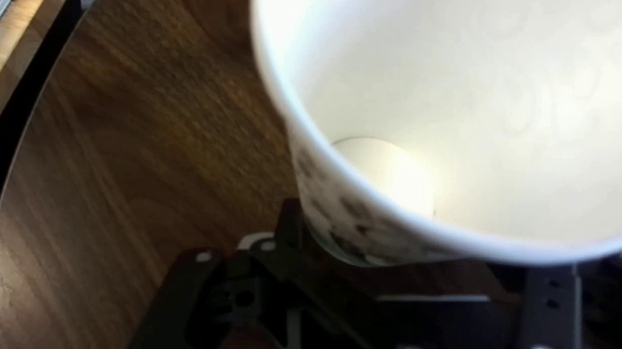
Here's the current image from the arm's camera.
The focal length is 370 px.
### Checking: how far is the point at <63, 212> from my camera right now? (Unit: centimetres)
16 cm.

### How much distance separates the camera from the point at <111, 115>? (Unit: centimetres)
18 cm.

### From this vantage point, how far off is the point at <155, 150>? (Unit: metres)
0.18 m.

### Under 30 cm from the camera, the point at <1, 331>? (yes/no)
Yes.

